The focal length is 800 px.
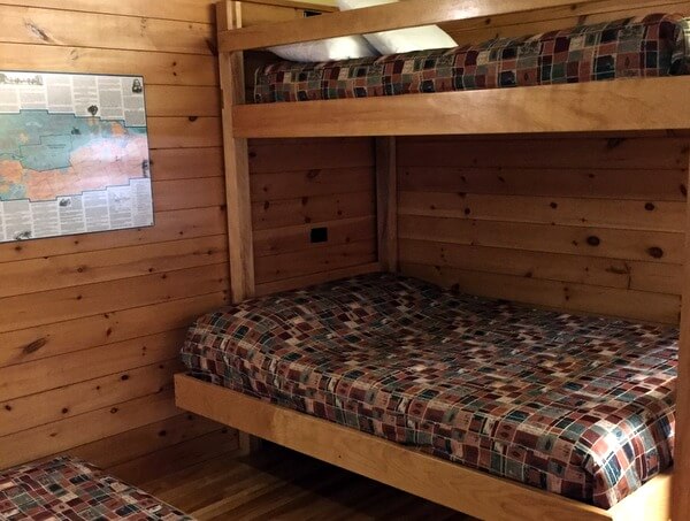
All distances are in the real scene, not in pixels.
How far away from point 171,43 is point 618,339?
184 cm

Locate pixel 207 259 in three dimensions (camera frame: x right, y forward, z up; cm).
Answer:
(-52, 304, 0)

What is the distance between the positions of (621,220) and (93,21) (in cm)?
195

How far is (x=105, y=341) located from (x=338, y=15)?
52.6 inches

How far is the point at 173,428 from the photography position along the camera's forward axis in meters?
3.00

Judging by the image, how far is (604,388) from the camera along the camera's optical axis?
2104mm

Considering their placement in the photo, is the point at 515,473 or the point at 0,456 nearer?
the point at 515,473

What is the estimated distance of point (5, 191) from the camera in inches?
95.8

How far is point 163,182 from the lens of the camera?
2852 millimetres

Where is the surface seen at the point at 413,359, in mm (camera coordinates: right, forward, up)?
(212, 2484, -307)

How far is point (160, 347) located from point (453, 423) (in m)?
1.31

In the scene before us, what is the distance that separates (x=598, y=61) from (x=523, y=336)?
105 cm

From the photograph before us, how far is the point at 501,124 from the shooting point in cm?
214

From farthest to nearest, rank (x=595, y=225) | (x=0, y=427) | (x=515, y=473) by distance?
1. (x=595, y=225)
2. (x=0, y=427)
3. (x=515, y=473)

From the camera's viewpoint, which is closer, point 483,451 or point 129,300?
point 483,451

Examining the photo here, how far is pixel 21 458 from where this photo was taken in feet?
8.42

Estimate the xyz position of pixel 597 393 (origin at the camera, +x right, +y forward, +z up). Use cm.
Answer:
(65, 206, -34)

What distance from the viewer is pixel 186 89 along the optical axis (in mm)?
2906

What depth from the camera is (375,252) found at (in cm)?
367

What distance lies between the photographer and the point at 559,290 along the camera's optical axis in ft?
10.3

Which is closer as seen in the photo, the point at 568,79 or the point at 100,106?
the point at 568,79

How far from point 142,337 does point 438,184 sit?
1425 millimetres

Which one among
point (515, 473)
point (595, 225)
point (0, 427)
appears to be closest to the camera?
point (515, 473)
